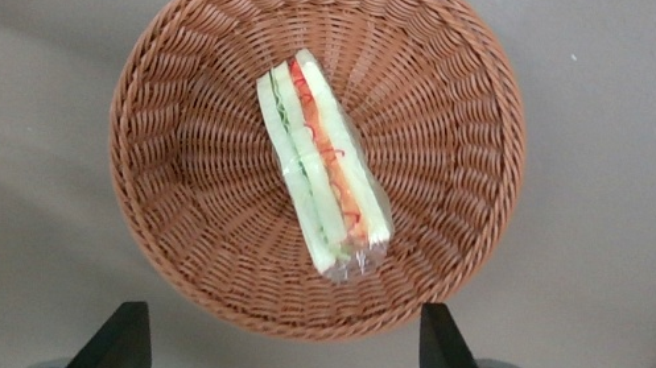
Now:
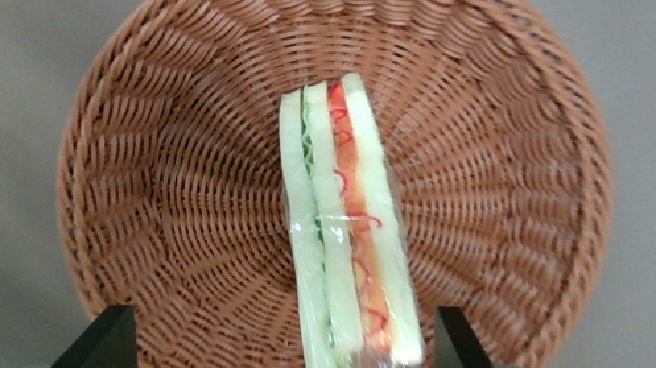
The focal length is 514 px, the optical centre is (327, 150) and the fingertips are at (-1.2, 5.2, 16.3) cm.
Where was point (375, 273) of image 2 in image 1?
[345, 187]
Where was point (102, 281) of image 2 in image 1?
[165, 249]
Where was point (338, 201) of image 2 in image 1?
[311, 144]
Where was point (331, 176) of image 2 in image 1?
[303, 128]
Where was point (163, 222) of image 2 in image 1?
[197, 197]
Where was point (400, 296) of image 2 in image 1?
[365, 198]
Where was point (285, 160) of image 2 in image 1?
[269, 126]
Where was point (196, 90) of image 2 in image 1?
[193, 92]
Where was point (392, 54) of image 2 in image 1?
[332, 26]
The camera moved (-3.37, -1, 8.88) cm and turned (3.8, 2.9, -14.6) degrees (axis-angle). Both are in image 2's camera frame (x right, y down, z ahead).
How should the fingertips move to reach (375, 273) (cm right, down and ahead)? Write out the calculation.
Match in image 1: (345, 187)
Lens distortion: small
Without the rotation = (345, 187) rotated by (-3.8, -2.9, 14.6) degrees = (305, 221)
Shift in x = 305 - 375 = -70 px
Pixels from centre = 305 - 327 = -22 px
Depth = (focal length * move right - pixels from centre * move ahead) / shift = (514 * (-3.37) - (-22) * 8.88) / (-70) = (-1732.18 - (-195.36)) / (-70) = -1536.82 / (-70) = 22.0 cm
Right of the camera = (x - centre x) * depth / focal length = (375 - 327) * 22.0 / 514 = 2.1 cm
Down from the camera = (y - centre y) * depth / focal length = (273 - 150) * 22.0 / 514 = 5.3 cm
From the fingertips = (right, down, depth) - fingertips = (2.1, 5.3, 22.0) - (-1.2, 5.2, 16.3) = (3.3, 0.1, 5.7) cm
If I closed now, would that point be between the fingertips? no
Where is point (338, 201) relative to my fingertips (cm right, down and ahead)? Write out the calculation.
Match in image 1: (311, 144)
Lens distortion: small
Without the rotation = (311, 144) rotated by (-3.8, -2.9, 14.6) degrees = (283, 171)
Shift in x = 283 - 338 = -55 px
Pixels from centre = 283 - 327 = -44 px
Depth = (focal length * move right - pixels from centre * move ahead) / shift = (514 * (-3.37) - (-44) * 8.88) / (-55) = (-1732.18 - (-390.72)) / (-55) = -1341.46 / (-55) = 24.4 cm
Right of the camera = (x - centre x) * depth / focal length = (338 - 327) * 24.4 / 514 = 0.5 cm
Down from the camera = (y - centre y) * depth / focal length = (201 - 150) * 24.4 / 514 = 2.4 cm
From the fingertips = (right, down, depth) - fingertips = (0.5, 2.4, 24.4) - (-1.2, 5.2, 16.3) = (1.7, -2.8, 8.1) cm
If I closed now, would that point be between the fingertips? no
